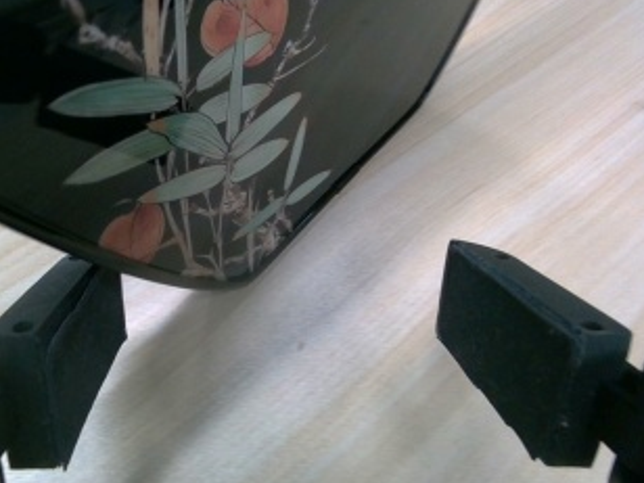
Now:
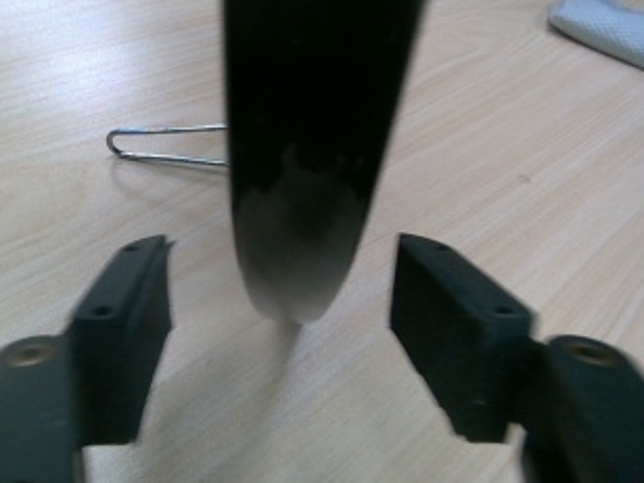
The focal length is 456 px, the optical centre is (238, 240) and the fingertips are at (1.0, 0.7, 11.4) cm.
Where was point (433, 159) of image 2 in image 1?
[527, 93]
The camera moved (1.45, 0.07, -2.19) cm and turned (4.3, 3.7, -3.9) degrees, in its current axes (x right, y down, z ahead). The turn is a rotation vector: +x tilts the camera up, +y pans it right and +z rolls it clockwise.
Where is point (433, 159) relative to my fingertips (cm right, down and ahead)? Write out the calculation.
Match in image 1: (527, 93)
Lens distortion: small
With the camera's turn undone = (527, 93) rotated by (-4.3, -3.7, 3.9) degrees = (490, 152)
Disparity in x = 490 − 433 = 57 px
Pixels from centre = 490 − 238 = 252 px
Depth = (focal length × move right − pixels from centre × move ahead) ÷ disparity = (456 × 1.45 − 252 × (-2.19)) ÷ 57 = (661.2 − (-551.88)) ÷ 57 = 1213.08 ÷ 57 = 21.3 cm
Right of the camera = (x − centre x) × depth ÷ focal length = (433 − 238) × 21.3 ÷ 456 = 9.1 cm
Down from the camera = (y − centre y) × depth ÷ focal length = (159 − 240) × 21.3 ÷ 456 = -3.8 cm
From the fingertips = (right, down, depth) − fingertips = (9.1, -3.8, 21.3) − (1.0, 0.7, 11.4) = (8.1, -4.5, 9.9) cm
If I closed now, would that point be between the fingertips? no
